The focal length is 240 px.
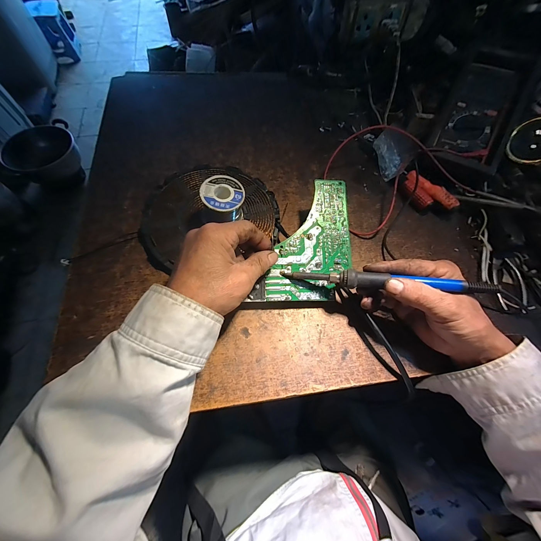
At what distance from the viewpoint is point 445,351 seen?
0.278 metres

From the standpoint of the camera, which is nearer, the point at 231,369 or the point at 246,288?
the point at 246,288

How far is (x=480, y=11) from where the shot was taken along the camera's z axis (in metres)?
0.441

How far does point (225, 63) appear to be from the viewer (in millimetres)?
1734

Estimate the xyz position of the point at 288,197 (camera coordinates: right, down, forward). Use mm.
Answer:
(28, -115, 383)

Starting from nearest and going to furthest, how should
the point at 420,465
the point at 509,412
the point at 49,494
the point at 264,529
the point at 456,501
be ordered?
the point at 49,494
the point at 509,412
the point at 264,529
the point at 456,501
the point at 420,465

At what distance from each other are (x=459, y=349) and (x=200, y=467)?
50.8 cm

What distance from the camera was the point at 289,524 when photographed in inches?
13.95

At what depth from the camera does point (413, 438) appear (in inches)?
36.63

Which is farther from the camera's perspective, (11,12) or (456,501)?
(11,12)

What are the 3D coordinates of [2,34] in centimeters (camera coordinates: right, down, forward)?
(-153.2, -134.7, 138.0)

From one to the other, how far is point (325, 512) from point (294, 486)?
3.10 inches

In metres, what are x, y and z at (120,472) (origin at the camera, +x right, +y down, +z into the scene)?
(-0.112, 0.151, 0.180)

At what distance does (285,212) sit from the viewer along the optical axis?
37.1cm

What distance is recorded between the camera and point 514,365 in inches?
9.46

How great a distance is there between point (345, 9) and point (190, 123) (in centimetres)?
32.6

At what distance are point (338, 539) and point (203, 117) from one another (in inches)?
26.94

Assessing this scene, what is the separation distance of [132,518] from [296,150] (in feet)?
1.670

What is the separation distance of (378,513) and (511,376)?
30.7 centimetres

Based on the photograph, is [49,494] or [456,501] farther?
[456,501]

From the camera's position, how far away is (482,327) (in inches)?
9.50

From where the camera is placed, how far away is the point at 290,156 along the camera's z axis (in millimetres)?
424

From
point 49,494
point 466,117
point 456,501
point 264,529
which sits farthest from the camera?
point 456,501
